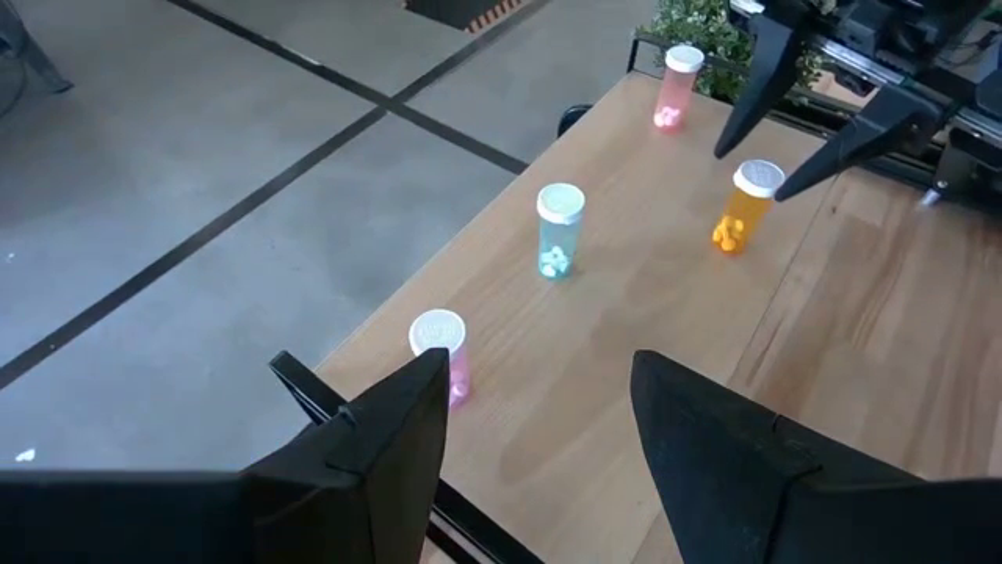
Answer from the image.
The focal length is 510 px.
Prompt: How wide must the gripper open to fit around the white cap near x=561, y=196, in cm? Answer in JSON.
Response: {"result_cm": 2.6}

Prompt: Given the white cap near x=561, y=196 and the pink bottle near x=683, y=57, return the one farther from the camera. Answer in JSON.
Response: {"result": "pink bottle"}

